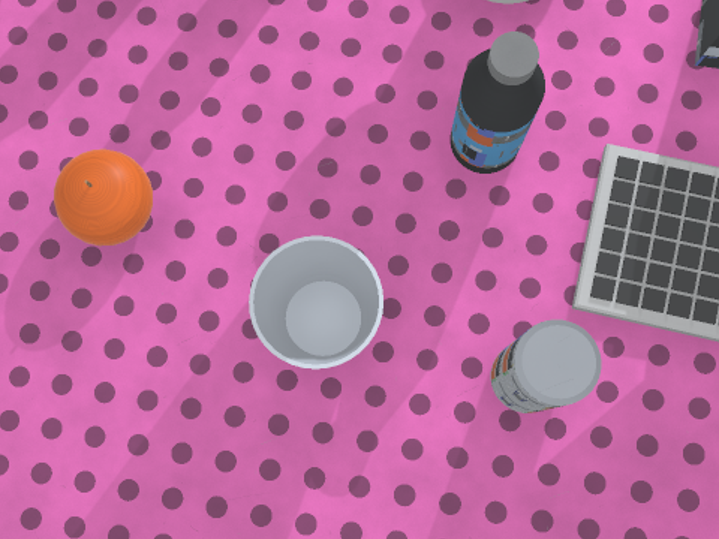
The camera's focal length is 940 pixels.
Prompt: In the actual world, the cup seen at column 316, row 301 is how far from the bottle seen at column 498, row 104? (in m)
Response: The distance from the cup seen at column 316, row 301 to the bottle seen at column 498, row 104 is 0.208 m.

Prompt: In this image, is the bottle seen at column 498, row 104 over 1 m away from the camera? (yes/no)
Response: no

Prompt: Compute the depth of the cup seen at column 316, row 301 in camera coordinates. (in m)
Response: The image puts the cup seen at column 316, row 301 at a depth of 0.715 m.

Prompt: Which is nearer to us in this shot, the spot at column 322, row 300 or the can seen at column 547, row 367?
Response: Of the spot at column 322, row 300 and the can seen at column 547, row 367, the shallower in depth is the can seen at column 547, row 367.

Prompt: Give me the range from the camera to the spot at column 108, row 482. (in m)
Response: Along the camera's viewing axis, the spot at column 108, row 482 is 0.697 m out.

